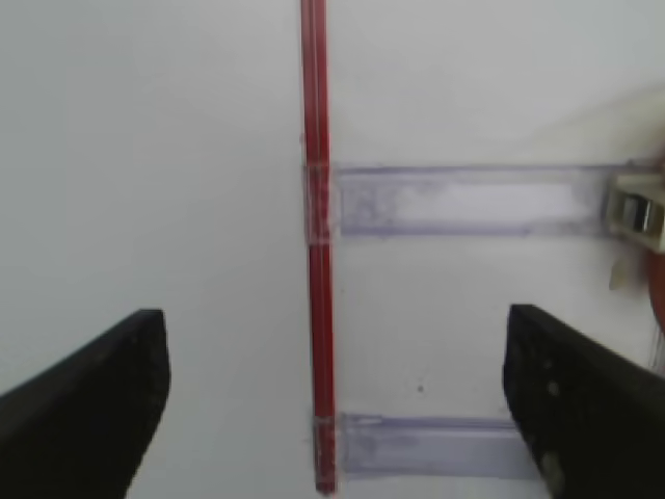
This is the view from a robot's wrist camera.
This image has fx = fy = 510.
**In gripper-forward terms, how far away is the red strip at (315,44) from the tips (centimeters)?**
13

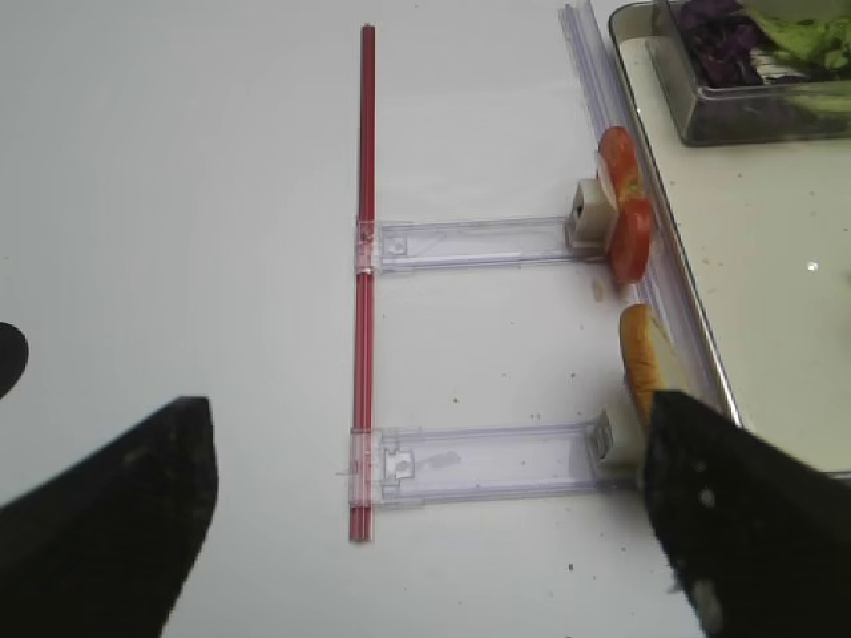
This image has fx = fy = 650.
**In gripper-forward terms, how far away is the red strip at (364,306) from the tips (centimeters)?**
25

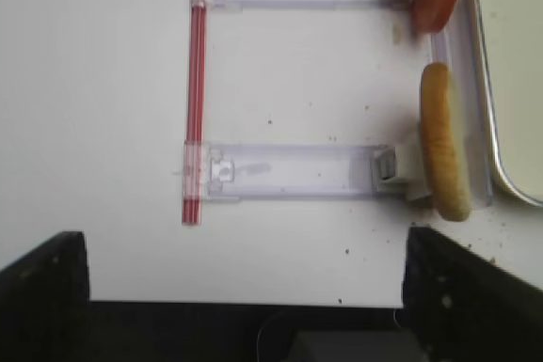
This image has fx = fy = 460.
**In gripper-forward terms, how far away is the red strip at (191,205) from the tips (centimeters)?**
16

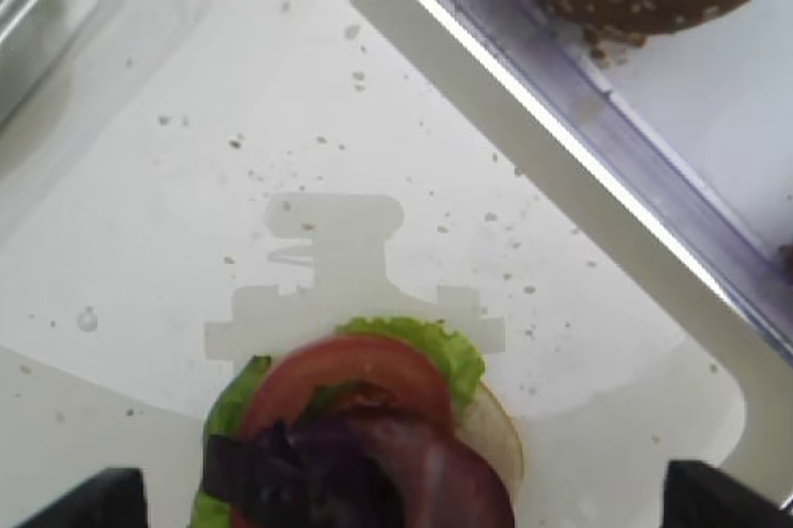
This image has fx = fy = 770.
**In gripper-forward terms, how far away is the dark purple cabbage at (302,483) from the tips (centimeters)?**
5

